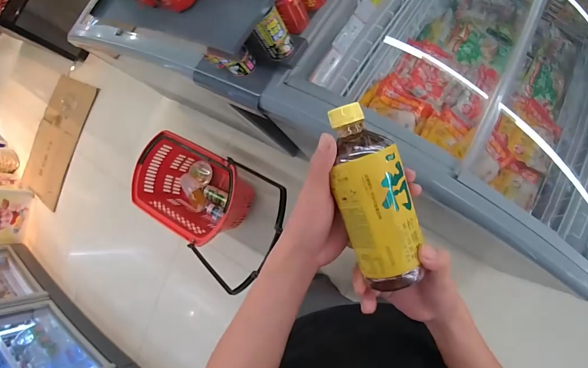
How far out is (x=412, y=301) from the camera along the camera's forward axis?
354mm

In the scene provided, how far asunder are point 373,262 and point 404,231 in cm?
3.9

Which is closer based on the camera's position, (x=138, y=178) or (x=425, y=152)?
(x=425, y=152)

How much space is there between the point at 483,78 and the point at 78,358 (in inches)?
91.14

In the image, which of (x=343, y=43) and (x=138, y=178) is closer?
(x=343, y=43)

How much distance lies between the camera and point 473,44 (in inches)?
44.22

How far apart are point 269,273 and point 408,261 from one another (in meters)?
0.130

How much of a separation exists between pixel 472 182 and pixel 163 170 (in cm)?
124.6

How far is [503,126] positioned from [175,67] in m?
0.999

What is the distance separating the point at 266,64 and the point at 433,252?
19.91 inches

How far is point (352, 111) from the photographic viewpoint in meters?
0.295

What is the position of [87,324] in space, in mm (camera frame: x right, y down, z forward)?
(-1255, 745, 1646)

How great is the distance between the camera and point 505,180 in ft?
3.000

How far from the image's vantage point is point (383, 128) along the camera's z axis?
0.613 m

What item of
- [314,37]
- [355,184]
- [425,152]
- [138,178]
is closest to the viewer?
[355,184]

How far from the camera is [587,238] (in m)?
0.529

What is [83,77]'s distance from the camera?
199.0cm

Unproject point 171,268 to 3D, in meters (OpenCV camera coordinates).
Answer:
(-0.646, 0.413, 1.673)

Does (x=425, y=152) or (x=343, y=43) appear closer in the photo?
(x=425, y=152)

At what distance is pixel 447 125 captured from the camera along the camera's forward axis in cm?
95.7

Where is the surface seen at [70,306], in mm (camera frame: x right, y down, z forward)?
(-1407, 661, 1700)

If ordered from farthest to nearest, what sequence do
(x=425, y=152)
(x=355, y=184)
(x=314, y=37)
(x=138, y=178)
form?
1. (x=138, y=178)
2. (x=314, y=37)
3. (x=425, y=152)
4. (x=355, y=184)

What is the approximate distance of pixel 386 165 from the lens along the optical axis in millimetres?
279
